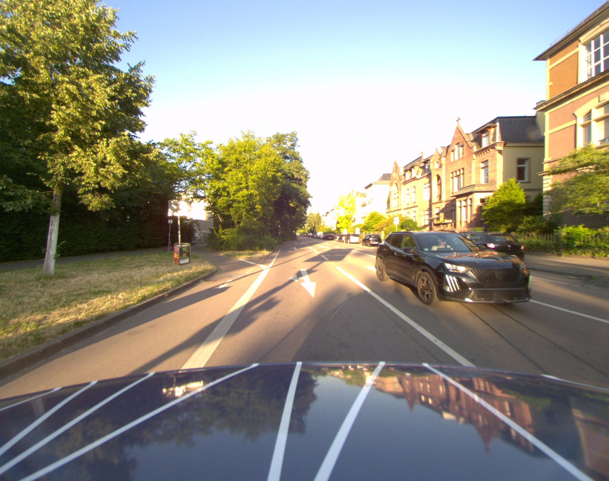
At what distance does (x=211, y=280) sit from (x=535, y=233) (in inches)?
885

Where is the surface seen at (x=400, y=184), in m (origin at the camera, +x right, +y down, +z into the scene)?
(17.60, -10.29, 45.56)

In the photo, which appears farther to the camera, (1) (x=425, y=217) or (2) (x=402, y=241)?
(1) (x=425, y=217)

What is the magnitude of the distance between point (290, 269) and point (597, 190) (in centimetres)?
1736

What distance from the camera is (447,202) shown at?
3203 centimetres

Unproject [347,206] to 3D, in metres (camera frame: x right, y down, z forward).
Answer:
(13.67, -10.93, 78.58)

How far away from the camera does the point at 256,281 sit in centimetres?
911

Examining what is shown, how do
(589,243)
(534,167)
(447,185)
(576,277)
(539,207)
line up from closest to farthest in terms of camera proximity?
(576,277)
(589,243)
(539,207)
(534,167)
(447,185)

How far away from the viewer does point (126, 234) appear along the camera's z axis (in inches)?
893

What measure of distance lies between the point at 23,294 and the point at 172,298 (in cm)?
376

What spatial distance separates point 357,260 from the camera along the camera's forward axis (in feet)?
46.7

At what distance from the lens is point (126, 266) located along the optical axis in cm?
1181

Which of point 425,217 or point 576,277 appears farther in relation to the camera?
point 425,217

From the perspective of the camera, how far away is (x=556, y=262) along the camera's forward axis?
12.1 m

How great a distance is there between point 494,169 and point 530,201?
528cm

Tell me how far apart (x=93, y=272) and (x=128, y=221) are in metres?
15.0

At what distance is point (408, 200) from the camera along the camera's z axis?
1733 inches

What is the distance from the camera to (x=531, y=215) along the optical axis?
21.2m

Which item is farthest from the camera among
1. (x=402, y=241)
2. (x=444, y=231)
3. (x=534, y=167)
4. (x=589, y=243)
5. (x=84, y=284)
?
(x=444, y=231)

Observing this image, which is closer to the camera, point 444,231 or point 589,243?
point 589,243

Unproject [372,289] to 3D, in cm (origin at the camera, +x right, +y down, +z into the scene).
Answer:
(195, 142, 715)

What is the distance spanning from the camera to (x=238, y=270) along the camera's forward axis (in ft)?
38.9

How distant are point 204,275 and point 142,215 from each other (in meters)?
19.1
